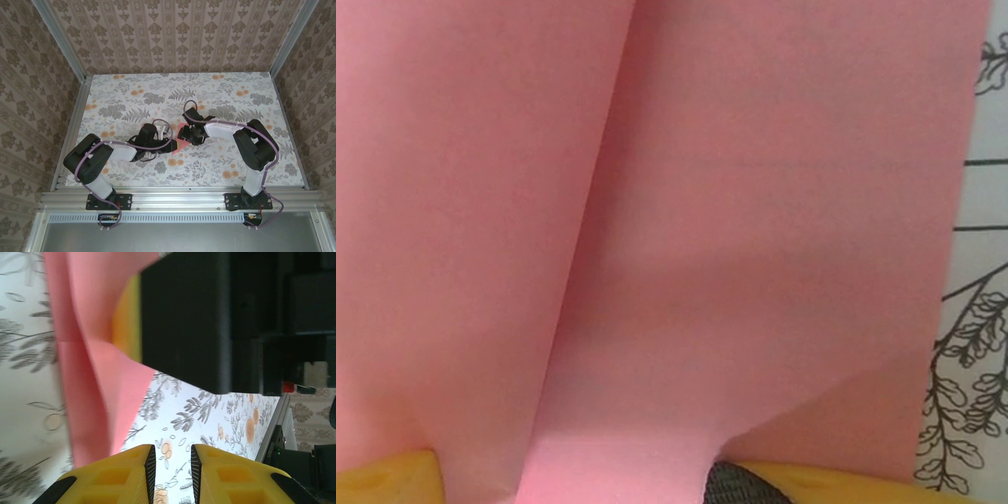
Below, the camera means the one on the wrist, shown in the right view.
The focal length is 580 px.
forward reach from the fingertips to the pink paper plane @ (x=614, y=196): 6 mm
